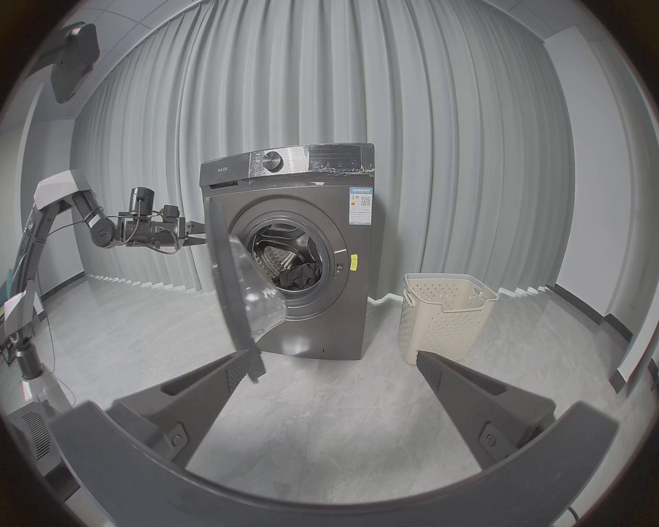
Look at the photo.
> 20 inches — is the surface at x=193, y=169 closer than that to the camera?
no
> Could you estimate how far the drum at x=274, y=256 is from the camera?
roughly 36.5 inches
> The surface at x=393, y=116 — depth?
roughly 31.6 inches
> Need depth of the surface at x=320, y=311 from the camera.
roughly 25.8 inches
